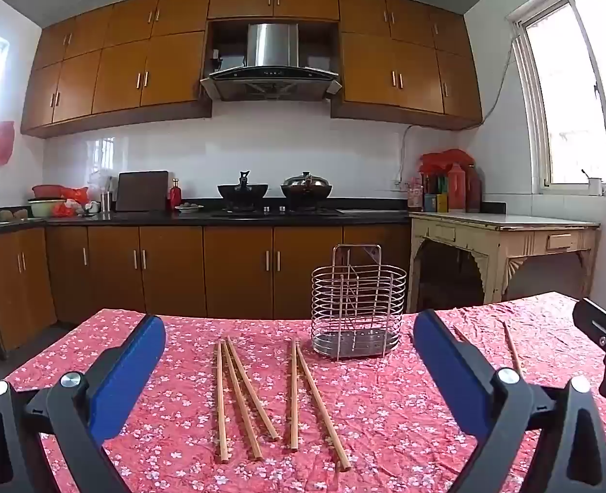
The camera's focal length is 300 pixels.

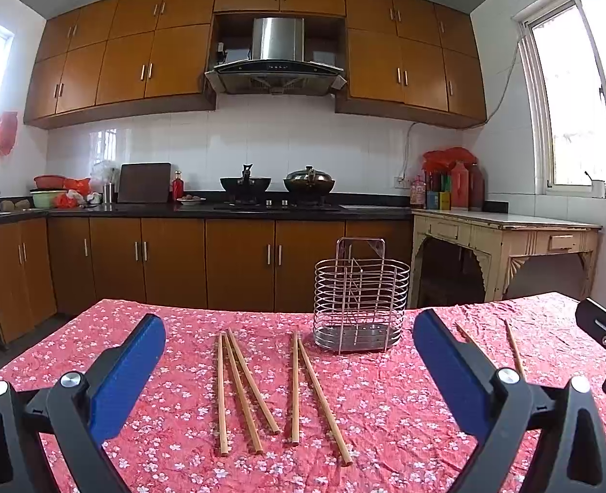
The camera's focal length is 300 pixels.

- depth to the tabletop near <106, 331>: 1.4 ft
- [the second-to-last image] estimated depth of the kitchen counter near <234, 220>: 5.0 ft
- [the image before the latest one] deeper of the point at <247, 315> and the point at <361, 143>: the point at <361, 143>
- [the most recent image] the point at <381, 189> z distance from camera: 7.1 ft
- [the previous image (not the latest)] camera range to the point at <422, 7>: 5.3 ft
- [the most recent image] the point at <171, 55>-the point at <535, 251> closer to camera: the point at <535, 251>
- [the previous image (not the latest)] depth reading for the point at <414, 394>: 1.1 ft
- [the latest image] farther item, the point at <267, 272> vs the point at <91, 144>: the point at <91, 144>
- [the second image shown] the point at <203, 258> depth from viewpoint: 5.1 ft
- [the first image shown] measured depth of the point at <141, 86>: 5.0 ft
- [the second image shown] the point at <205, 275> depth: 5.1 ft
